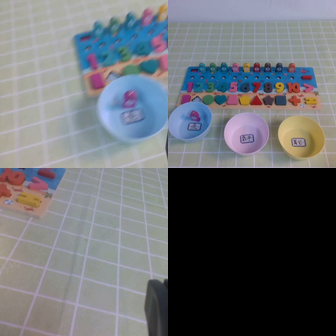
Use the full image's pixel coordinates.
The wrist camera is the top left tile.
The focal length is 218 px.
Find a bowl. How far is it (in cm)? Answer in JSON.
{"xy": [157, 108], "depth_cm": 38.8}
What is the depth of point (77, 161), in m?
0.357
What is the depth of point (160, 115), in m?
0.377
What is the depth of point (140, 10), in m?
0.556
